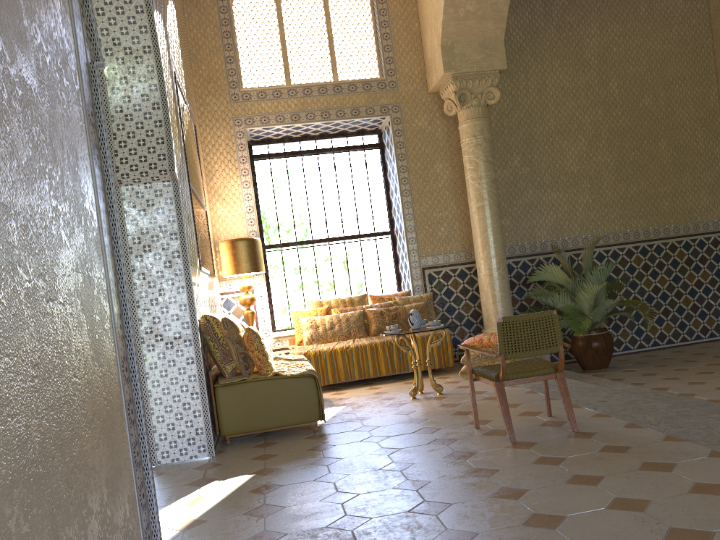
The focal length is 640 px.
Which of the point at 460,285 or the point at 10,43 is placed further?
the point at 460,285

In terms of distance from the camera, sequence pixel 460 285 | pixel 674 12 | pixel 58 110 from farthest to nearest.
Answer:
pixel 674 12 → pixel 460 285 → pixel 58 110

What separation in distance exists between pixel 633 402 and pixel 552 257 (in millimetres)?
6253

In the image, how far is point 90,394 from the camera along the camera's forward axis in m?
2.82

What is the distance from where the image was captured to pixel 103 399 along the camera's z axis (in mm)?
3005

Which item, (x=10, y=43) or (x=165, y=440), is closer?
(x=10, y=43)

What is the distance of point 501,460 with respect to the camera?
18.2 ft

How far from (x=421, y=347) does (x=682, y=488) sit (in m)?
6.97

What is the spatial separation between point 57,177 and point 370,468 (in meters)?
3.98

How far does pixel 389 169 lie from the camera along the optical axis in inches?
525

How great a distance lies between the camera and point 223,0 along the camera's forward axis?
12.4m

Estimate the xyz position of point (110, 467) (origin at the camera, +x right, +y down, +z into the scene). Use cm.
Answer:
(-117, 92, 296)

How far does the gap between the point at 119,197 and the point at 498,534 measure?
5.28 metres

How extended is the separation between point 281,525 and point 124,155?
4403 millimetres

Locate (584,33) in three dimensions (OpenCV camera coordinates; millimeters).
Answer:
(4609, -4842, 13410)

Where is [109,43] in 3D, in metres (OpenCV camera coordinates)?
(-2.67, -2.42, 6.99)

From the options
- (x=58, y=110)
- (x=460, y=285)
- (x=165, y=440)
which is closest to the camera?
(x=58, y=110)

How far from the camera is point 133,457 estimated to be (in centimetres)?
341

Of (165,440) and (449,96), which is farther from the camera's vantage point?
(449,96)

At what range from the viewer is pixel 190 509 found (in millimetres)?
5249

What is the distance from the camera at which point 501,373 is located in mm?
6166

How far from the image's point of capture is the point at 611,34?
13.5 metres

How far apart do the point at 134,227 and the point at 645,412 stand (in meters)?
5.80
